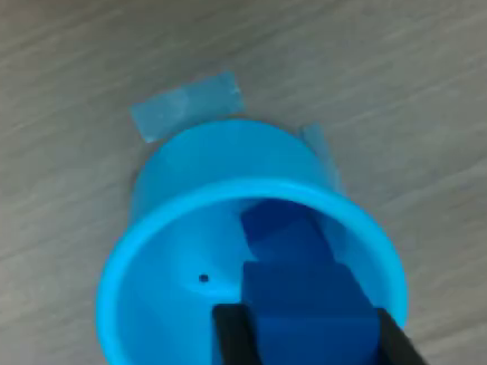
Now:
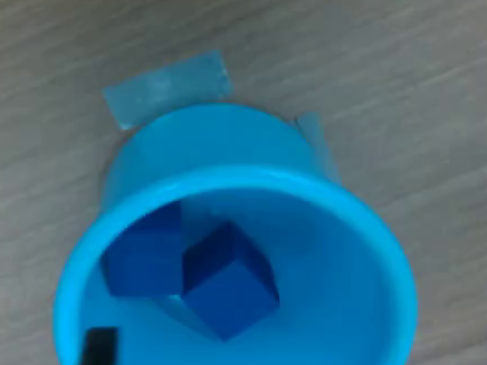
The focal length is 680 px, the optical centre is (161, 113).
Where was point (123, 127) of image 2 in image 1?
[148, 140]
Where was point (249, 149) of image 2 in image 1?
[260, 161]
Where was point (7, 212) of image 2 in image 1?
[46, 217]
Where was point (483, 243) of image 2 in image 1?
[471, 236]
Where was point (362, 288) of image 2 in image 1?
[361, 279]
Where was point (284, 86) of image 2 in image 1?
[290, 101]
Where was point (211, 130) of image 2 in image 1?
[227, 144]
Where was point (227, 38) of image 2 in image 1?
[238, 61]
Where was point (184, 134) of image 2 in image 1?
[203, 148]
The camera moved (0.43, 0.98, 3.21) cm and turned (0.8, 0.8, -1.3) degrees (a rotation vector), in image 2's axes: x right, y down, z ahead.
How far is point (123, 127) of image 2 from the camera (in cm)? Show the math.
Same point in image 1: (148, 140)
Lens distortion: small
Without the rotation = (148, 140) rotated by (-0.8, -0.8, 1.3) degrees = (138, 149)
Parallax in y = 149 − 127 = 22 px
Pixels from centre = 149 − 113 = 36 px
Depth = (focal length × move down − pixels from centre × move ahead) ÷ parallax = (680 × 0.98 − 36 × 3.21) ÷ 22 = (666.4 − 115.56) ÷ 22 = 550.84 ÷ 22 = 25.0 cm
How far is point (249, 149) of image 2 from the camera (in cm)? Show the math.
Same point in image 1: (260, 161)
Lens distortion: small
Without the rotation = (260, 161) rotated by (-0.8, -0.8, 1.3) degrees = (249, 173)
Parallax in y = 173 − 149 = 24 px
Pixels from centre = 173 − 113 = 60 px
Depth = (focal length × move down − pixels from centre × move ahead) ÷ parallax = (680 × 0.98 − 60 × 3.21) ÷ 24 = (666.4 − 192.6) ÷ 24 = 473.8 ÷ 24 = 19.7 cm
